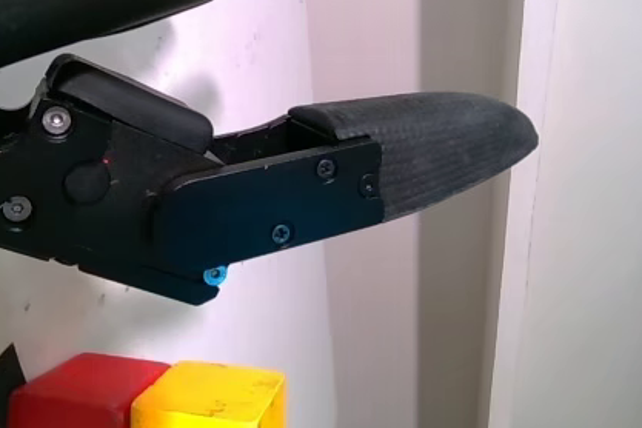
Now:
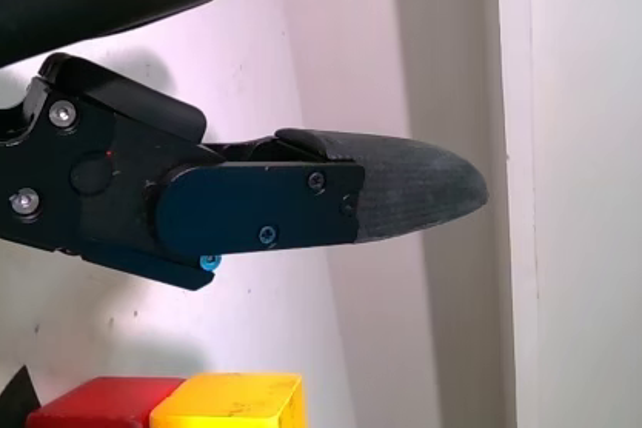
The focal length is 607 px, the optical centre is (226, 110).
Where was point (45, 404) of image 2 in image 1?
[30, 380]
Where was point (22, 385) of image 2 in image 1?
[8, 363]
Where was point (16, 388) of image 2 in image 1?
[2, 366]
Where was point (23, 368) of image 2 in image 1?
[11, 346]
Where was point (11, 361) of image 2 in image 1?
out of view
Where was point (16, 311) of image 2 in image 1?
[7, 292]
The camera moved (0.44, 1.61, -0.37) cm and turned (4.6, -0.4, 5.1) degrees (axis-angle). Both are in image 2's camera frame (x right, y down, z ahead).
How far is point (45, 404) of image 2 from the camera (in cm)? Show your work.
Match in image 1: (30, 380)
Lens distortion: small
With the camera's turn undone = (30, 380) rotated by (-4.6, 0.4, -5.1) degrees = (55, 457)
Shift in y = 457 - 404 = 53 px
Pixels from centre = 457 - 110 = 347 px
Depth = (focal length · move down - pixels from centre · move ahead) / shift = (607 · 1.61 - 347 · (-0.37)) / 53 = (977.27 - (-128.39)) / 53 = 1105.66 / 53 = 20.9 cm
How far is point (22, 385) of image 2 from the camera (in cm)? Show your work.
Match in image 1: (8, 363)
Lens distortion: small
With the camera's turn undone = (8, 363) rotated by (-4.6, 0.4, -5.1) degrees = (31, 441)
Shift in y = 441 - 385 = 56 px
Pixels from centre = 441 - 110 = 331 px
Depth = (focal length · move down - pixels from centre · move ahead) / shift = (607 · 1.61 - 331 · (-0.37)) / 56 = (977.27 - (-122.47)) / 56 = 1099.74 / 56 = 19.6 cm
